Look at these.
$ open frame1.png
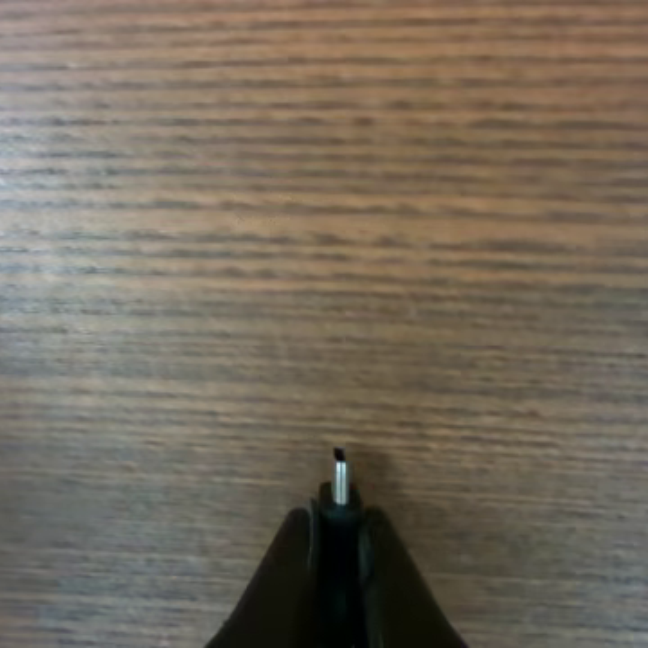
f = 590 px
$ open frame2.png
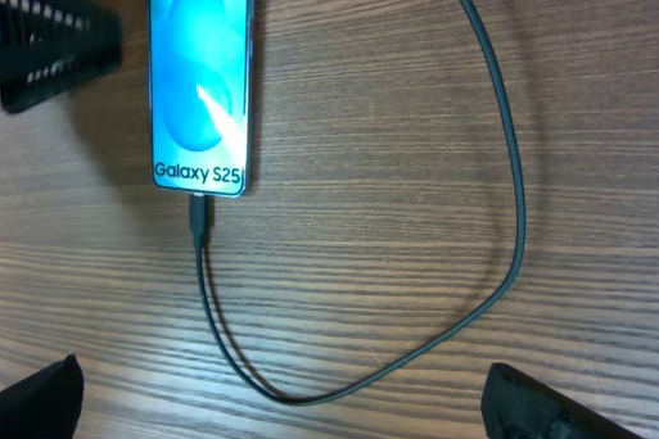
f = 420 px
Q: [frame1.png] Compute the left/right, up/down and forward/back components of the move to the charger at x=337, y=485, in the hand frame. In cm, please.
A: Shift 0.0 cm left, 0.9 cm up and 0.2 cm forward.
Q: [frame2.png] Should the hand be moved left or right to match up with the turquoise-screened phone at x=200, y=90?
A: From what I can see, left.
